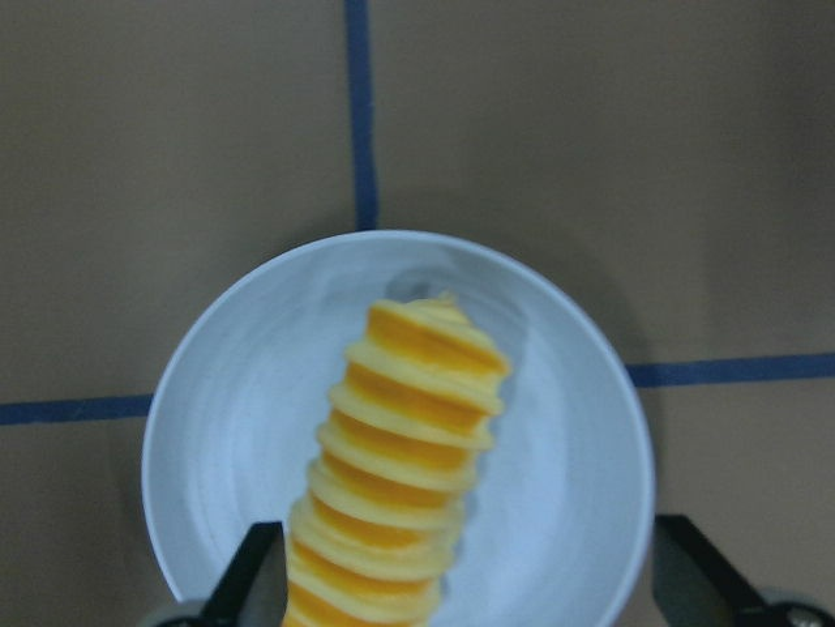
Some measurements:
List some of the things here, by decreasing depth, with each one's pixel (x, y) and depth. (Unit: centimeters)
- white bowl: [557, 529], 25.8 cm
- yellow spiral pastry: [377, 524], 22.0 cm

